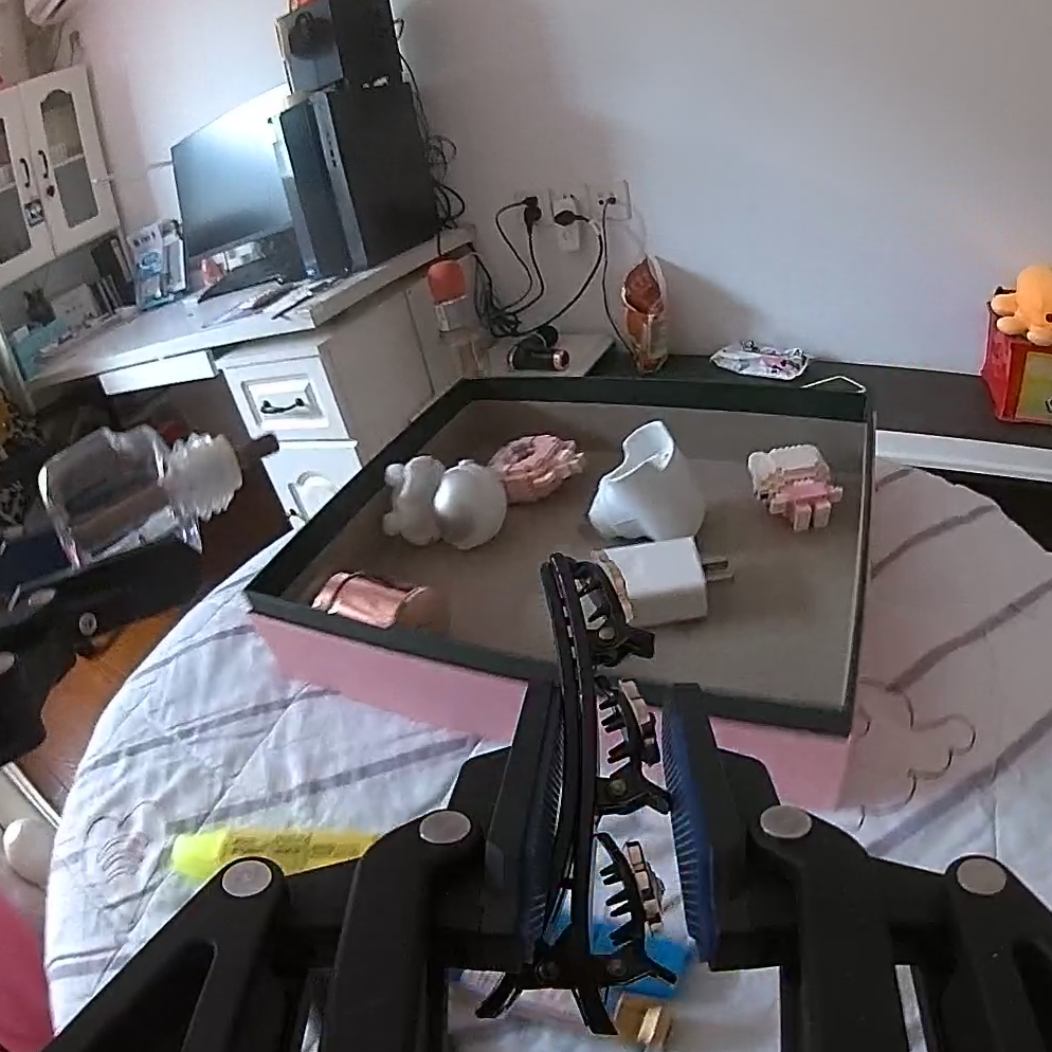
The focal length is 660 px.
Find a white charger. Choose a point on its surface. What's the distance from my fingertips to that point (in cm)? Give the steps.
Where the fingertips would meet: at (613, 720), depth ≈ 12.9 cm
White charger: at (658, 578), depth ≈ 30.0 cm
Forward = object depth - fingertip depth = 30.0 - 12.9 = 17.1 cm
Right of the fingertips ≈ 2.2 cm
Down from the fingertips ≈ -1.9 cm
Total distance = √(forward² + right² + down²) = √(17.1² + 2.2² + (-1.9)²) = 17.3 cm
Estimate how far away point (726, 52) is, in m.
0.942
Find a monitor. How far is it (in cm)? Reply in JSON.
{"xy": [231, 185], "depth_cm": 124.8}
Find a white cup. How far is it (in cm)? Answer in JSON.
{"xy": [647, 487], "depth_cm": 32.2}
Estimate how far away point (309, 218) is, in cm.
104.2
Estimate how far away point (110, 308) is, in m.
1.757
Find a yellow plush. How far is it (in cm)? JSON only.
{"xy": [1051, 306], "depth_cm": 85.2}
